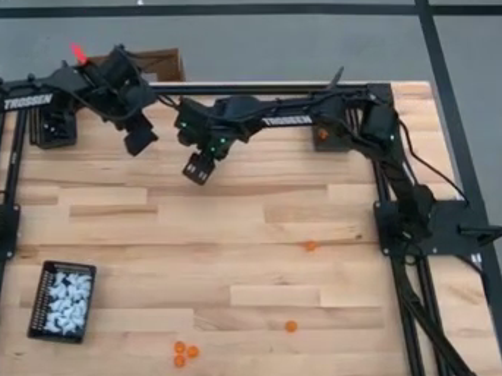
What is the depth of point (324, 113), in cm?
75.0
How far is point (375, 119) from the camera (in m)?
0.751
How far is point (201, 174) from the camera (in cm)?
100.0
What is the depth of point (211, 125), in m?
0.900
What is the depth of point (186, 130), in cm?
100.4
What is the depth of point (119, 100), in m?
0.944
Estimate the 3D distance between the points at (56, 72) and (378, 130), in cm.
55.8
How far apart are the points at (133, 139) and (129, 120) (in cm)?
5.3
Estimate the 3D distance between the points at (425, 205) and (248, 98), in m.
0.404
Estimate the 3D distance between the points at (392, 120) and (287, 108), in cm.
16.9
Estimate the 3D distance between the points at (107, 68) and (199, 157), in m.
0.288
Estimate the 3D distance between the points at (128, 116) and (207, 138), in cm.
17.0
